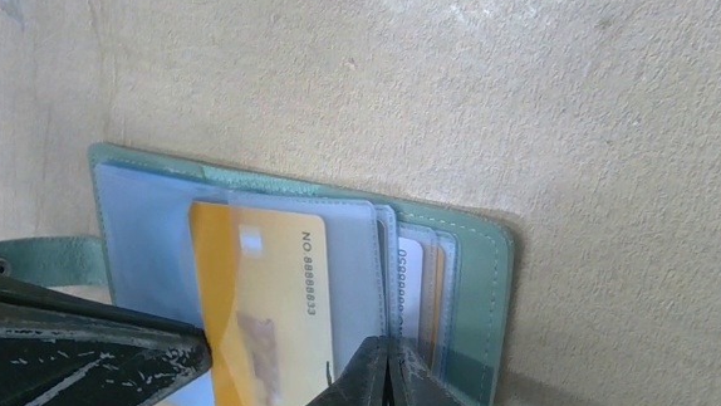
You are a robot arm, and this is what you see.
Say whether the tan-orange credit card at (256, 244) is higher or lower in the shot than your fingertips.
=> higher
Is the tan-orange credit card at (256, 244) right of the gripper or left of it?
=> left
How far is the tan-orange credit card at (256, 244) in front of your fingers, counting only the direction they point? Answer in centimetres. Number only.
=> 3.2
